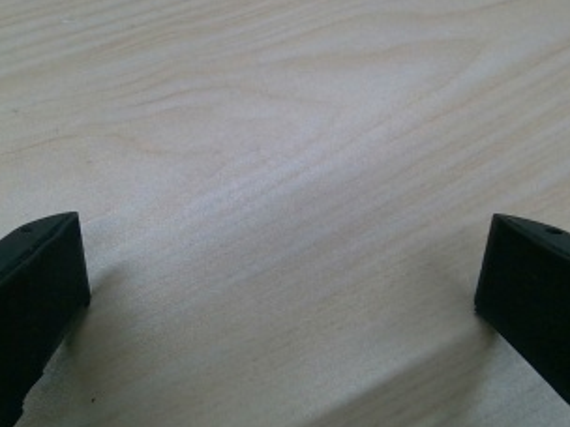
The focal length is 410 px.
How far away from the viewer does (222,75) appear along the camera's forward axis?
4.94 inches

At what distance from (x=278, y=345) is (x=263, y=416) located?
15 millimetres

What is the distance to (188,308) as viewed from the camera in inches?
3.75

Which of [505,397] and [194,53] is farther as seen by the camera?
[194,53]

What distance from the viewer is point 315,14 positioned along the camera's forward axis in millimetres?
140

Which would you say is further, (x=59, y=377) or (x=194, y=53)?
(x=194, y=53)

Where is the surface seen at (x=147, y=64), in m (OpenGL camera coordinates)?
(-0.044, 0.047, -0.125)

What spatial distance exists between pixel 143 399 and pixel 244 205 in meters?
0.052

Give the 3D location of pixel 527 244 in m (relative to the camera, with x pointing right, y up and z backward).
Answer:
(0.044, -0.006, -0.078)

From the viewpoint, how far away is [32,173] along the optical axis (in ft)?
0.348

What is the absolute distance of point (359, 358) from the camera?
0.094m

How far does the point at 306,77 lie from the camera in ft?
0.419

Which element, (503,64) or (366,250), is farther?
(503,64)

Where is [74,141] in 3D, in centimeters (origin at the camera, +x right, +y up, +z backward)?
(-6.0, 2.1, -11.1)

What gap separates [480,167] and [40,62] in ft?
0.450

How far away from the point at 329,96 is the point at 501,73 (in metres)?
0.057

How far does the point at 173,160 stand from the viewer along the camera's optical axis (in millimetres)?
111

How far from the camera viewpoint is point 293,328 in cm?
9.6

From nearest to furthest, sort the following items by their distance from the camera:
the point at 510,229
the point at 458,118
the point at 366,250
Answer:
the point at 510,229 → the point at 366,250 → the point at 458,118

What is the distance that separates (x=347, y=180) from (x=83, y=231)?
7.2cm

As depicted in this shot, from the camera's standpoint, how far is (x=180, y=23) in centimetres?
13.3

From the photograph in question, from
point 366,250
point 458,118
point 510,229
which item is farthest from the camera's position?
point 458,118
